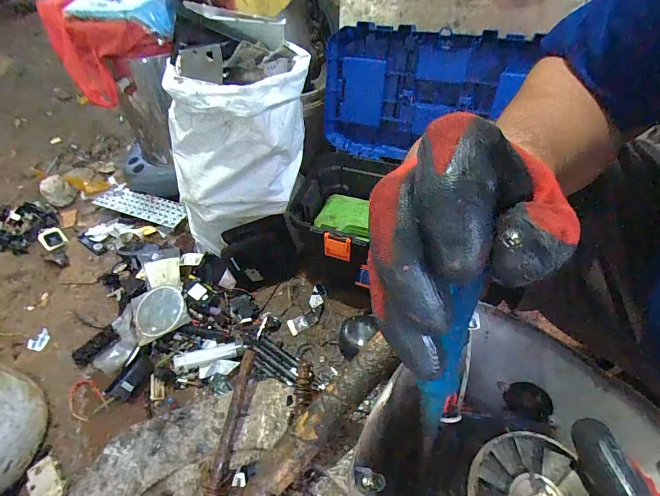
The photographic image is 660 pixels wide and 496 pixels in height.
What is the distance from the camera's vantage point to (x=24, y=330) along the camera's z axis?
81.3 cm

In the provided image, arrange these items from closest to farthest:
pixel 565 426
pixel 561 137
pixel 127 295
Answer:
pixel 565 426, pixel 561 137, pixel 127 295

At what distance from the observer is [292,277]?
0.861m

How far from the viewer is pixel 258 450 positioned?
1.151 ft

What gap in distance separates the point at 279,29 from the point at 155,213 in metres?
0.606

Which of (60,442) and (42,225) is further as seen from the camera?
(42,225)

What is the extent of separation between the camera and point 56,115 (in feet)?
4.650

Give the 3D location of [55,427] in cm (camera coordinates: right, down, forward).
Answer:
(-54.4, 35.5, 70.4)

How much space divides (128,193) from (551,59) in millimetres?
1101

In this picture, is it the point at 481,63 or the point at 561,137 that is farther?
the point at 481,63

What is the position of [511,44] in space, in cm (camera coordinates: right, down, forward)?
(33.7, -37.6, 65.9)

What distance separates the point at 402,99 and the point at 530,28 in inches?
10.14

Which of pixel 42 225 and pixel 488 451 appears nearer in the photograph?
pixel 488 451

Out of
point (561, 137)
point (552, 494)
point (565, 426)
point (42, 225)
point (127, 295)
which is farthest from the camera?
point (42, 225)

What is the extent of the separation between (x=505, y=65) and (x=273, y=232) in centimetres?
57.3

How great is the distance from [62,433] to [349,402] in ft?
2.305

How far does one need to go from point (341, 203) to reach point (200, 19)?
1.516 feet

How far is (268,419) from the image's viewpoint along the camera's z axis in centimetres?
36.5

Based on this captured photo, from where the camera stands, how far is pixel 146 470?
0.347 meters

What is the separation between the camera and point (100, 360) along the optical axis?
778mm

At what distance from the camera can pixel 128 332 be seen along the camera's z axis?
0.801 meters

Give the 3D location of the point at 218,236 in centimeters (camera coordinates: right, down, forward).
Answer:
(-25.0, -2.7, 79.6)

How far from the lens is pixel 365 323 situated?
74.7 cm
